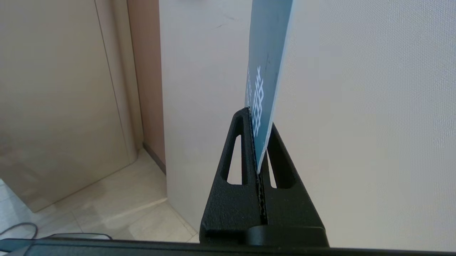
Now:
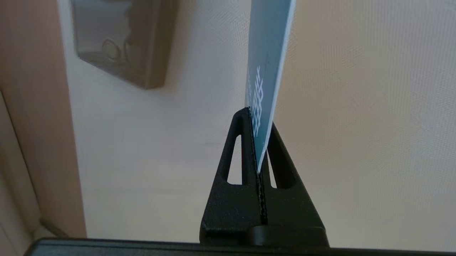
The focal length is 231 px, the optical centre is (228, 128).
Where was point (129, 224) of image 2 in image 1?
[184, 105]
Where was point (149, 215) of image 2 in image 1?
[193, 93]
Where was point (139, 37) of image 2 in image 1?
out of view
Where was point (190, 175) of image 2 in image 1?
[209, 49]
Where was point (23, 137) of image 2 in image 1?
[137, 72]
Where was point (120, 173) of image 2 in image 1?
[178, 61]
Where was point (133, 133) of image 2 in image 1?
[183, 27]
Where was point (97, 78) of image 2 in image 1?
out of view
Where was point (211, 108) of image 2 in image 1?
out of view
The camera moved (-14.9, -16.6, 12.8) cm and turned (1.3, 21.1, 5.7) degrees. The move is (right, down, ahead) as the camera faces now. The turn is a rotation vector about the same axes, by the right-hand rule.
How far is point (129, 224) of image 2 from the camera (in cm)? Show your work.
In image 1: (184, 105)
Lens distortion: small
Corrected for the turn = (184, 105) rotated by (-1.3, -21.1, -5.7) degrees = (82, 117)
Parallax in y = 117 − 224 = -107 px
Pixels from centre = 117 − 128 = -11 px
Depth = (focal length × move down − pixels from centre × move ahead) ÷ parallax = (231 × (-16.6) − (-11) × 12.8) ÷ (-107) = (-3834.6 − (-140.8)) ÷ (-107) = -3693.8 ÷ (-107) = 34.5 cm
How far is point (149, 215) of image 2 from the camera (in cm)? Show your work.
In image 1: (193, 93)
Lens distortion: small
Corrected for the turn = (193, 93) rotated by (-1.3, -21.1, -5.7) degrees = (93, 103)
Parallax in y = 103 − 215 = -112 px
Pixels from centre = 103 − 128 = -25 px
Depth = (focal length × move down − pixels from centre × move ahead) ÷ parallax = (231 × (-16.6) − (-25) × 12.8) ÷ (-112) = (-3834.6 − (-320)) ÷ (-112) = -3514.6 ÷ (-112) = 31.4 cm
